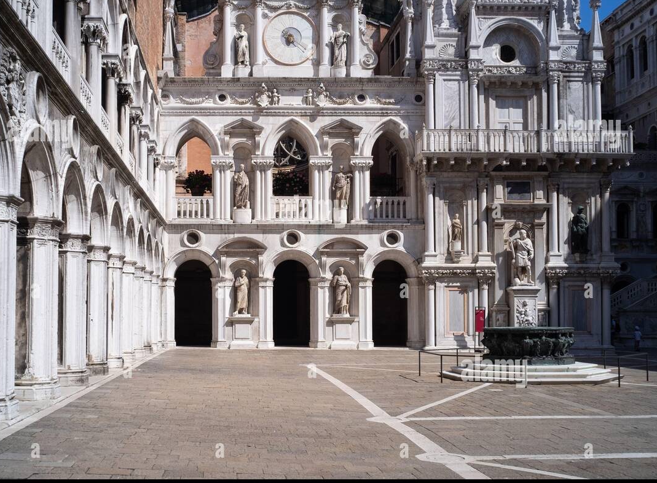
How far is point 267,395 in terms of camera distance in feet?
54.1

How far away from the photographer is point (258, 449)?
10256 millimetres

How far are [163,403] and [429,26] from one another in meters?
23.9

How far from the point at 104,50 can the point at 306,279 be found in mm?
21582

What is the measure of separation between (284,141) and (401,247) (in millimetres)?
11352

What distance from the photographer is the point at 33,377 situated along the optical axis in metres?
13.8

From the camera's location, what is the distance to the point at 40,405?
43.9 feet

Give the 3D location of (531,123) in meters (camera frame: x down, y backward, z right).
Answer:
(-4.81, -35.40, 8.28)

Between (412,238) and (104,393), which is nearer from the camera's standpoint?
(104,393)

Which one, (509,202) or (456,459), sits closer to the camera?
(456,459)

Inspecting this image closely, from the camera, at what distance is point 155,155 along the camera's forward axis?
3163 centimetres

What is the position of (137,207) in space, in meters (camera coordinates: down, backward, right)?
(-0.99, -24.82, -5.52)

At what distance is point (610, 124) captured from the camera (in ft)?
157

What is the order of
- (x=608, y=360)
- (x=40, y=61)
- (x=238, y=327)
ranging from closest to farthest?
(x=40, y=61) < (x=608, y=360) < (x=238, y=327)

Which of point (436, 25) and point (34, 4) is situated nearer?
point (34, 4)

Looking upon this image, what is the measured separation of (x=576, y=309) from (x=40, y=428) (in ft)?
88.4

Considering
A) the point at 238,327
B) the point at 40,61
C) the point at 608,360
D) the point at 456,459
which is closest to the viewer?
the point at 456,459

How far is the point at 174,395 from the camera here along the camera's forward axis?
1619 cm

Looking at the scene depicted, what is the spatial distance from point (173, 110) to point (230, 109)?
90.5 inches

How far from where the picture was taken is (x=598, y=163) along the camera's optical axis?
114ft

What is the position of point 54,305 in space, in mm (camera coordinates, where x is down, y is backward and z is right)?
(1077, -14397, -4598)

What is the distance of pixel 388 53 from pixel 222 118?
11.1 meters

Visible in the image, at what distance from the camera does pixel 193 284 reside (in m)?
40.0
